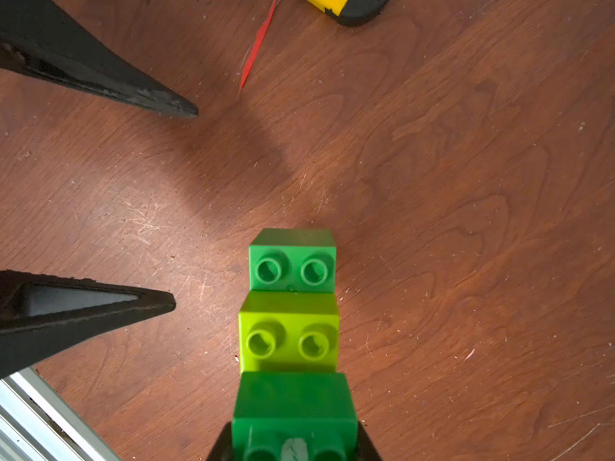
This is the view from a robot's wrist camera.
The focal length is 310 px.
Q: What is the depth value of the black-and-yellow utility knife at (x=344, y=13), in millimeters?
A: 193 mm
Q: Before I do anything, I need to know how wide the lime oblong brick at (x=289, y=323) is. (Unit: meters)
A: 0.031 m
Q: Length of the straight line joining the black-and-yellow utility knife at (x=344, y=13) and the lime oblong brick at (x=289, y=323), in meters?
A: 0.194 m
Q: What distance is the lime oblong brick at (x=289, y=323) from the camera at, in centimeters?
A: 9.5 cm
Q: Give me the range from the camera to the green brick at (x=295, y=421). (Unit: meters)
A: 0.080 m
